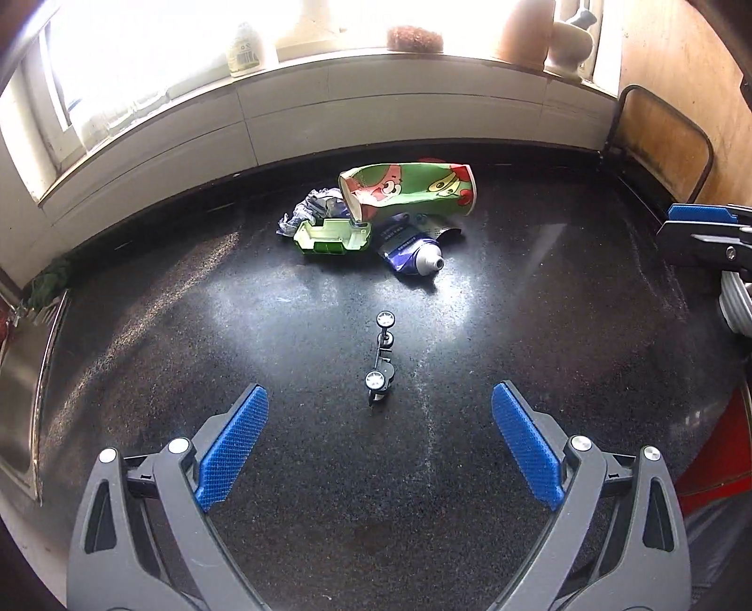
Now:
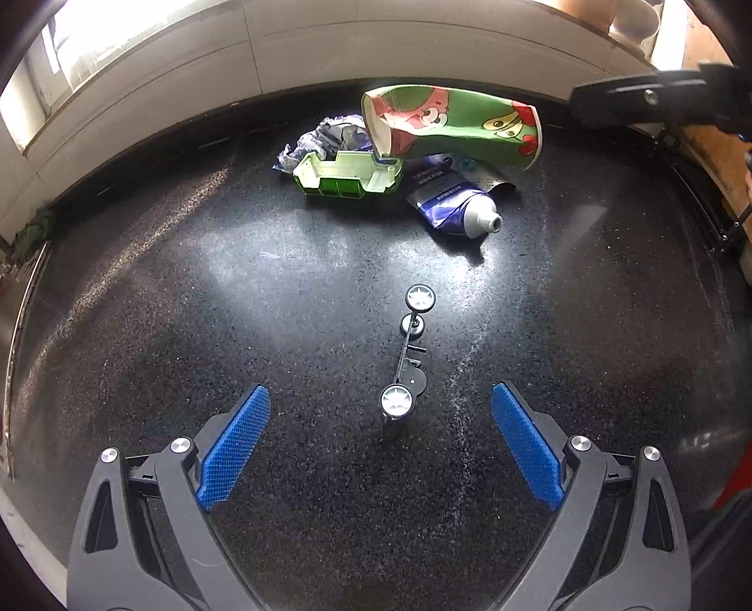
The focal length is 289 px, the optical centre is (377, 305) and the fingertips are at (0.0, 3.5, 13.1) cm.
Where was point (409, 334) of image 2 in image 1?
[383, 344]
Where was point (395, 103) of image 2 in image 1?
[363, 181]
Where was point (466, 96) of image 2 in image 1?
[414, 167]
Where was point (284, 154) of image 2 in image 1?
[284, 222]
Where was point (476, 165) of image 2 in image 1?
[427, 219]
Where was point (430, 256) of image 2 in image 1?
[395, 292]
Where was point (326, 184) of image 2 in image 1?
[318, 246]
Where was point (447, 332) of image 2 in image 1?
[409, 341]
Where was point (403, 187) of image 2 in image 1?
[373, 243]
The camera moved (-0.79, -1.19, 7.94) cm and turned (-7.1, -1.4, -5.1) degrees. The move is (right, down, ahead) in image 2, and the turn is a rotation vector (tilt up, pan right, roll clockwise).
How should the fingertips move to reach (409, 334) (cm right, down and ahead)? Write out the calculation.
In image 1: (383, 344)
Lens distortion: small
With the camera's turn undone = (383, 344) rotated by (7.1, 1.4, 5.1) degrees = (388, 309)
Shift in y = 309 - 334 = -25 px
Pixels from centre = 309 - 305 = 4 px
Depth = (focal length × move down - pixels from centre × move ahead) / shift = (289 × (-1.19) - 4 × 7.94) / (-25) = (-343.91 - 31.76) / (-25) = -375.67 / (-25) = 15.0 cm
Right of the camera = (x - centre x) × depth / focal length = (409 - 377) × 15.0 / 289 = 1.7 cm
Down from the camera = (y - centre y) × depth / focal length = (334 - 305) × 15.0 / 289 = 1.5 cm
Offset = (right, down, depth) - fingertips = (1.7, 1.5, 15.0) - (0.0, 3.5, 13.1) = (1.7, -2.0, 1.9) cm
If I closed now, would that point be between the fingertips? no
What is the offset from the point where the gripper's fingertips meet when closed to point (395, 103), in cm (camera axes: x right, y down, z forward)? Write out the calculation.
In image 1: (363, 181)
Lens distortion: too large to triangulate
Depth by eye ≈ 16.3 cm
Right of the camera ≈ 1.3 cm
Down from the camera ≈ -13.8 cm
Offset = (right, down, depth) - fingertips = (1.3, -13.8, 16.3) - (0.0, 3.5, 13.1) = (1.3, -17.3, 3.2) cm
If I closed now, would that point be between the fingertips? no
